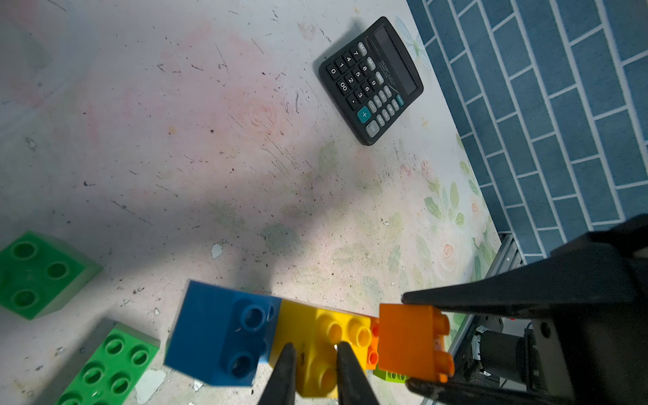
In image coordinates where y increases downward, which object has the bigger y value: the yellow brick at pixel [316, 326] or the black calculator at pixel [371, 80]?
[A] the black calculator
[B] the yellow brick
[B]
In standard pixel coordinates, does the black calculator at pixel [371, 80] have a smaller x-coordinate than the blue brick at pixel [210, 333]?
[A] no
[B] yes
[A]
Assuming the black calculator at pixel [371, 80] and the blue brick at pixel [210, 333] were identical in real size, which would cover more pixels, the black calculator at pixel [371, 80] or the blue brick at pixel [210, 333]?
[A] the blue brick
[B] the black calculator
[A]
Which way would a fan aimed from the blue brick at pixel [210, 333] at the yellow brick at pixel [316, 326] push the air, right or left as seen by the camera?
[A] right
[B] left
[A]
